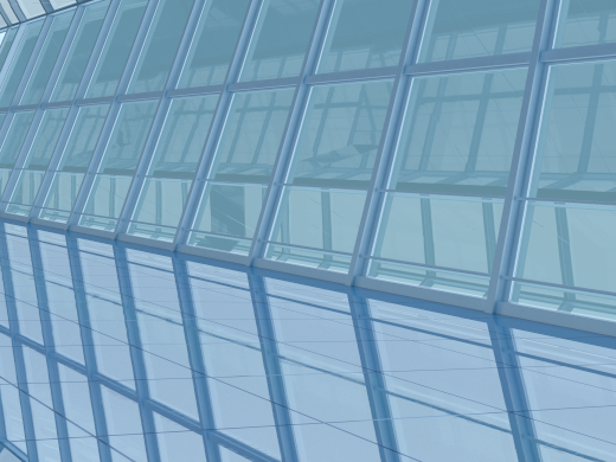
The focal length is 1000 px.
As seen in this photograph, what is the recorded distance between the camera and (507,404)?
17.8ft

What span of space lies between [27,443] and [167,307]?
4236 mm

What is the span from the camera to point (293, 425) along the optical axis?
458 centimetres

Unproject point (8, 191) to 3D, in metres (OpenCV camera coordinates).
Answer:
(-6.06, -0.68, 21.22)

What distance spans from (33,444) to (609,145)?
2133 inches

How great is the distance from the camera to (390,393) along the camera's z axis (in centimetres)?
545

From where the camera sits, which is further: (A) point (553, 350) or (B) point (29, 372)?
(A) point (553, 350)

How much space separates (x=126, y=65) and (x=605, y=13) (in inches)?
1683

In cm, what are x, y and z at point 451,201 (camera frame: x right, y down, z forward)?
(655, -138, 4933)

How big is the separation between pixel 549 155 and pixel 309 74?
137 feet

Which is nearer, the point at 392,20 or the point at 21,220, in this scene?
the point at 21,220

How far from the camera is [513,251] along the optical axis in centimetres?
963

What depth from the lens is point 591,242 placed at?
54.6m

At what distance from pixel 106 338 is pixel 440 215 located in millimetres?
42957

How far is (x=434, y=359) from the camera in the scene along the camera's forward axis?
6649mm

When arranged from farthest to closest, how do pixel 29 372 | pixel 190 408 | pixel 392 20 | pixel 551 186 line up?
pixel 551 186, pixel 392 20, pixel 29 372, pixel 190 408

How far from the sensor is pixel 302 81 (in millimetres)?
13089

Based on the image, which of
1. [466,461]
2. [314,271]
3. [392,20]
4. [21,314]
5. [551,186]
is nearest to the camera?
[466,461]

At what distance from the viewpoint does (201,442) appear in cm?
418

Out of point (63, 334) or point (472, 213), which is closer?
point (63, 334)

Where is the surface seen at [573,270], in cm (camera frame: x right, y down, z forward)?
(1278, 153, 5405)

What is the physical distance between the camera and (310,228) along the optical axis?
42.9m

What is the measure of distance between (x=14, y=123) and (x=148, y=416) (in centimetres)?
3639
